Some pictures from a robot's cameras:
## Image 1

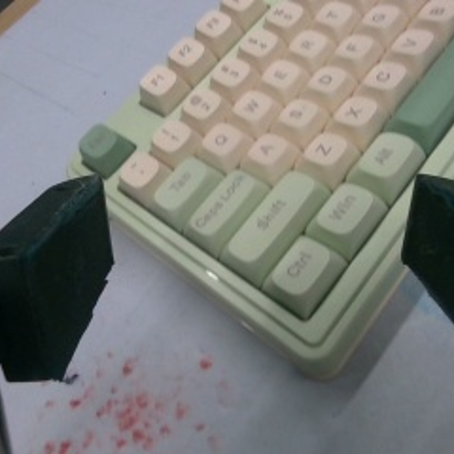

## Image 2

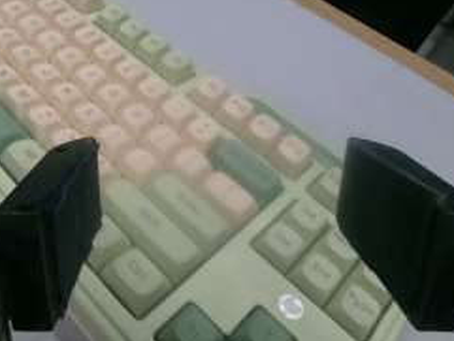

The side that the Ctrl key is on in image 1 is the right.
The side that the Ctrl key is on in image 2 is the left.
